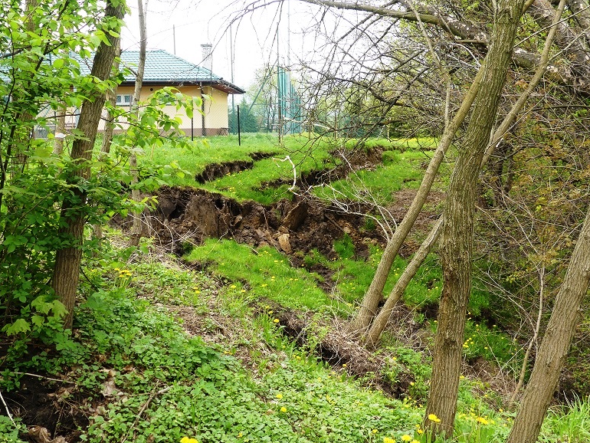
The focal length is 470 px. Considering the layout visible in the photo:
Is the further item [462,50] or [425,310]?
[425,310]

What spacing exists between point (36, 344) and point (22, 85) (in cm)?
222

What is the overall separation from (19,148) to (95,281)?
1.59 metres

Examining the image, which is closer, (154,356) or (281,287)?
(154,356)

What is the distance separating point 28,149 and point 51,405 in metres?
2.08

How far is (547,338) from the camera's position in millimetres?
3579

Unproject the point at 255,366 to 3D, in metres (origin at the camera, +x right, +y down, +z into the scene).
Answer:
(-0.45, 1.65, 5.32)

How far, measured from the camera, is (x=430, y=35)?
25.3 ft

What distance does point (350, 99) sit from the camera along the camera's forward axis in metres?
8.71

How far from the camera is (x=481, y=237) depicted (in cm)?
943

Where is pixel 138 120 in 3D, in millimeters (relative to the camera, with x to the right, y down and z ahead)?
(-1365, -877, 4078)

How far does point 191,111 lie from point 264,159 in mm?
11121

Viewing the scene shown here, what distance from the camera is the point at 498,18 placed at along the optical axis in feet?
11.4

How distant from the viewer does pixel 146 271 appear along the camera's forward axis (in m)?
6.99

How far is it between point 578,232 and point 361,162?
10.5 m

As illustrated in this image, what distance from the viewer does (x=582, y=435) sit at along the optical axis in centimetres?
429

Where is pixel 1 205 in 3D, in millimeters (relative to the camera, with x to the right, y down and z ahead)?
(-2448, -131, 3902)

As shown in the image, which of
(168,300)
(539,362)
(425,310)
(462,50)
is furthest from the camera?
(425,310)

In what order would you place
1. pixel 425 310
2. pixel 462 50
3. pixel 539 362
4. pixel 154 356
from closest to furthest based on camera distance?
pixel 539 362
pixel 154 356
pixel 462 50
pixel 425 310

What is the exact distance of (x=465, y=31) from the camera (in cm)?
741

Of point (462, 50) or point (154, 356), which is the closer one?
point (154, 356)

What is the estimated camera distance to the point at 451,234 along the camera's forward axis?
3627 millimetres

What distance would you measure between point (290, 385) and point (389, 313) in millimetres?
2782
